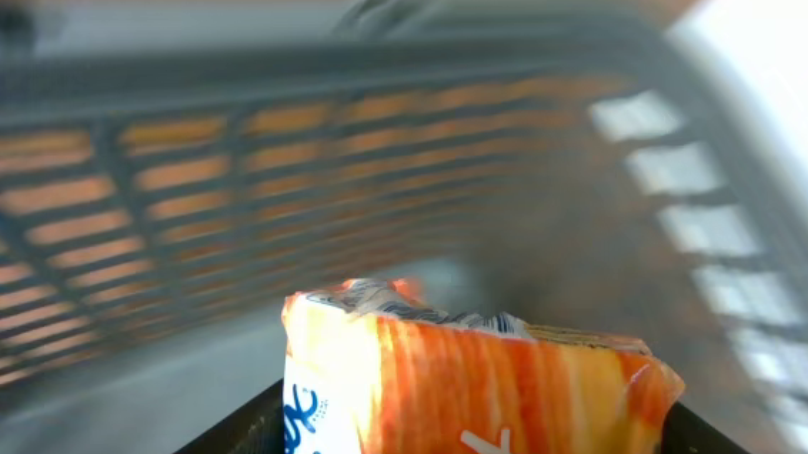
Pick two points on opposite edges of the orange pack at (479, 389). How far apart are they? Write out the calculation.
True span ≈ 6.1 cm
Endpoints: (284, 389), (681, 389)
Apparent span = 681 - 284 = 397 px
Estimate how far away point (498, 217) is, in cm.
34.0
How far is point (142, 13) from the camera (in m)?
0.125
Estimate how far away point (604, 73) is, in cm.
23.6
